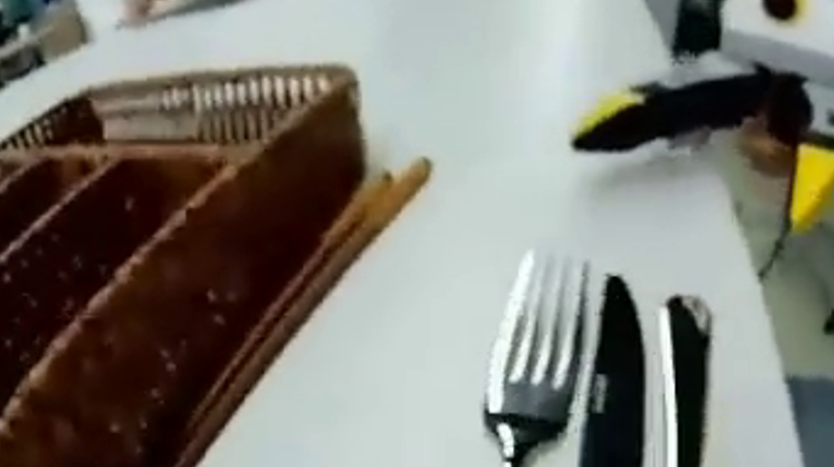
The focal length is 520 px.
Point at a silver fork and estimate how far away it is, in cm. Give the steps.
Pixel: (531, 380)
Edge pixels: (485, 412), (564, 427)
Apparent span = √((564 - 485)² + (427 - 412)²) = 80 px
True span ≈ 2.3 cm
Depth = focal length × true span / apparent span = 520 × 2.3 / 80 = 14.9 cm
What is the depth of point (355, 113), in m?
0.238
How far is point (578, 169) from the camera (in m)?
0.262
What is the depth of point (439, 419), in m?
0.148
